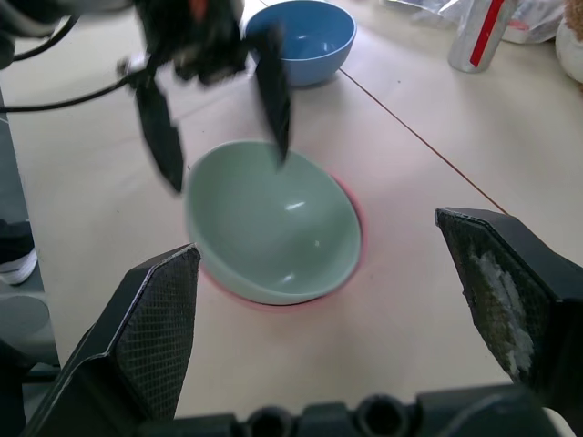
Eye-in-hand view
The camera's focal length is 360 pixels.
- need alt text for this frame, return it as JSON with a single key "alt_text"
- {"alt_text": "Wrist camera view of a pale green bowl tilted on something round and pink on a light tabletop, with a blue bowl behind it and black gripper fingers in the foreground."}
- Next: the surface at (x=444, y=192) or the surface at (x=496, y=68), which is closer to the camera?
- The surface at (x=444, y=192).
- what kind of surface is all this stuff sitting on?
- a light-coloured tabletop
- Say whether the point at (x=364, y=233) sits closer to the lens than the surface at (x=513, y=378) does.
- No.
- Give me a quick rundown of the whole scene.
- A pale green bowl sits tilted on something round and pink on a light tabletop, with a blue bowl behind it and a silver and red can near the top right. Black gripper fingers frame the lower part of the view, and another dark, blurry two-fingered gripper hangs over the green bowl. A shoe is partly visible at the left edge, past the table.
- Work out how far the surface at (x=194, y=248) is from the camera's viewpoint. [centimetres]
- ~10.1 cm.
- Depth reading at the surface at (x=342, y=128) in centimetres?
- ~39.8 cm.
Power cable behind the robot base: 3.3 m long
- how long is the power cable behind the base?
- 3.3 m
